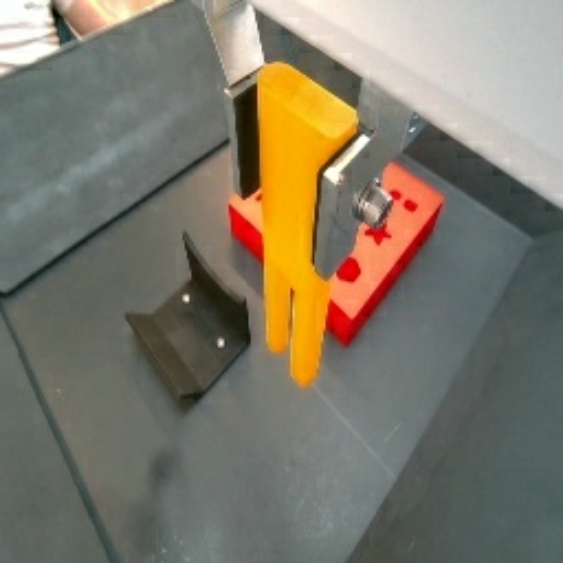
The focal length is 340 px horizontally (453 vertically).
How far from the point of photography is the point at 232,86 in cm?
12.6

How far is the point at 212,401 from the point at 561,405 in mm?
354

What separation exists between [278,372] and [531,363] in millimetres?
279

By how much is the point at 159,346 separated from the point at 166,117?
339mm

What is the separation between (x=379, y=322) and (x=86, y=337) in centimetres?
39.6

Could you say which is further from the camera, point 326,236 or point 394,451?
point 394,451

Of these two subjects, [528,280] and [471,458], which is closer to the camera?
[471,458]

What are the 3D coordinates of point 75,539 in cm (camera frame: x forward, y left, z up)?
(32.5, 19.1, -18.6)

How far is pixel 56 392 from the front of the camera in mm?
423

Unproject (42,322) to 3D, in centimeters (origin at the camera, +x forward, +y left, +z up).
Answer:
(47.3, 32.3, -4.3)

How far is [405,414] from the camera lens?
40.6cm

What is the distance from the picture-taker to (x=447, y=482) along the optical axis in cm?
32.4

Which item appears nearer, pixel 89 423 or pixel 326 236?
pixel 326 236

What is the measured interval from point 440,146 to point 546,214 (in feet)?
0.577

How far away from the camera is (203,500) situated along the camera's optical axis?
364 mm

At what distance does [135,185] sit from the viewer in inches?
22.79

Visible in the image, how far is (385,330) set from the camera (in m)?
0.460

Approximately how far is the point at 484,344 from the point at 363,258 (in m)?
0.172

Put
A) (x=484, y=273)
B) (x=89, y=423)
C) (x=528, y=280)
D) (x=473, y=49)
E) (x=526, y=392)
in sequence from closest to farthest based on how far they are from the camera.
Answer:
(x=473, y=49)
(x=526, y=392)
(x=89, y=423)
(x=528, y=280)
(x=484, y=273)

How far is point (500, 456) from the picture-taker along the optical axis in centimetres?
31.0

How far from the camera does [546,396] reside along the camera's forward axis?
325 millimetres

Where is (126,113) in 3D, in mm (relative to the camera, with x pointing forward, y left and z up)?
(577, 252, 214)

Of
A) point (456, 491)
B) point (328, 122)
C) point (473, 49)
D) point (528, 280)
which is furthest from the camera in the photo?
point (528, 280)
